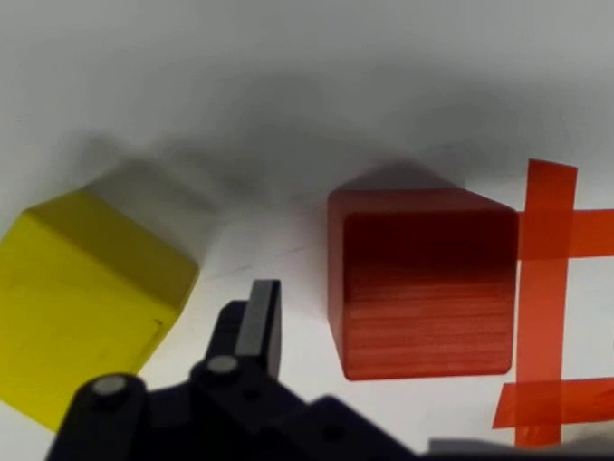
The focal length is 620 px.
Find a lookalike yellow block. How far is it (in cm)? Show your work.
Position in the image: (68, 309)
Opposite edges: (5, 401), (130, 220)
Size in the image = sqrt((130 - 5)**2 + (401 - 220)**2) = 220 px
Real size ~ 6.4 cm
Depth = focal length * real size / size in the image = 620 * 6.4 / 220 = 18.0 cm
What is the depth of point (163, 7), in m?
0.202
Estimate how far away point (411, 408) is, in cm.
23.4
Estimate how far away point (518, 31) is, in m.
0.213
